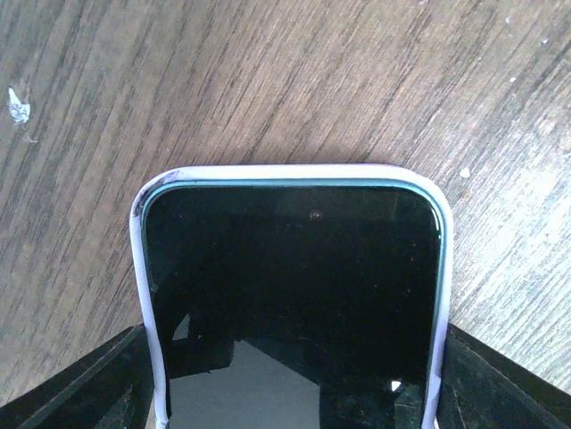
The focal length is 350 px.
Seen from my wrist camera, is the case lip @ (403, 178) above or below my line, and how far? 4.7 centimetres up in the wrist view.
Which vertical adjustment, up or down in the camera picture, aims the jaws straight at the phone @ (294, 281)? Up, toward the phone @ (294, 281).
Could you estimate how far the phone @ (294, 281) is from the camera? It's about 8.5 centimetres away.
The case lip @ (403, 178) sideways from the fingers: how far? I'd say 2.4 centimetres to the right.
